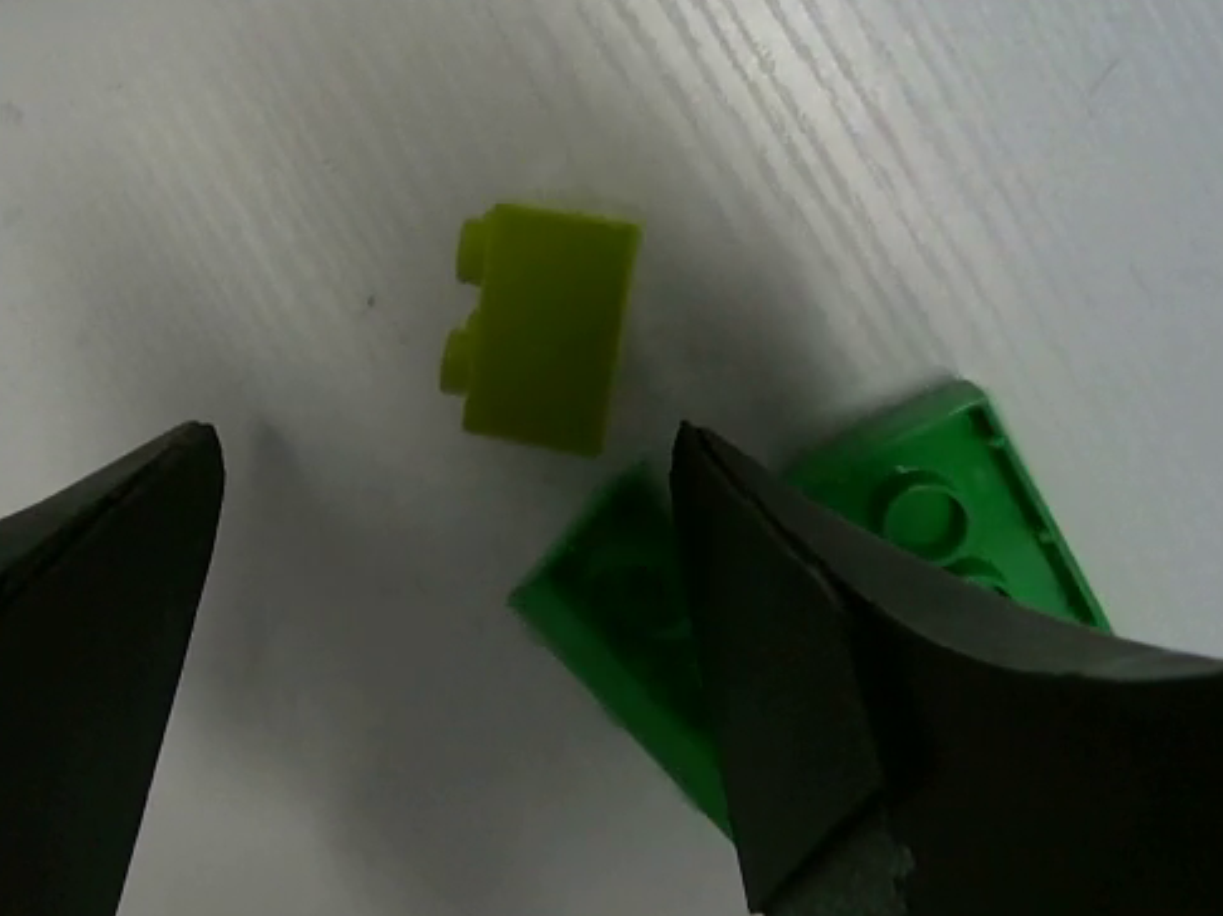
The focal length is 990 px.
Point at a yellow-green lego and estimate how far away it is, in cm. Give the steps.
Position in the image: (549, 328)
Opposite edges: (513, 441), (555, 209)
Size in pixels = sqrt((555 - 513)^2 + (441 - 209)^2) = 236 px
True size ≈ 3.2 cm
Depth = focal length * true size / size in pixels = 990 * 3.2 / 236 = 13.4 cm
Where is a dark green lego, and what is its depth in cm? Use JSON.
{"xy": [924, 512], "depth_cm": 14.9}
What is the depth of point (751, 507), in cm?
11.2
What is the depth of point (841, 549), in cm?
9.7
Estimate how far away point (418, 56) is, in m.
0.157
